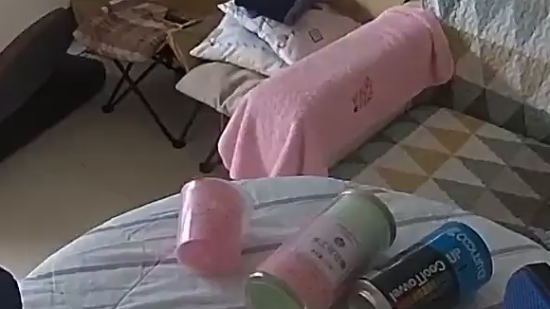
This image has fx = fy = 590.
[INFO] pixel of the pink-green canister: (320, 278)
